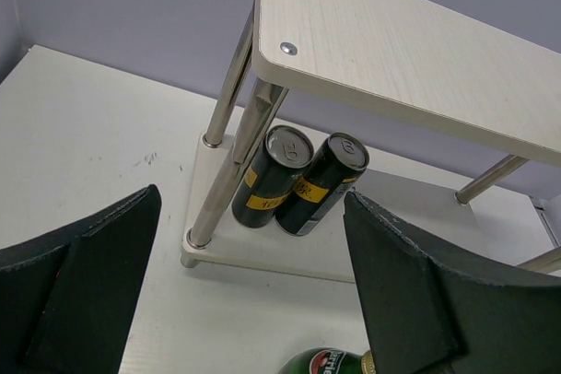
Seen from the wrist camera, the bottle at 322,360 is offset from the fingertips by 64 millimeters to the right.
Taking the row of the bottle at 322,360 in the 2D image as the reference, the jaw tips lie above it.
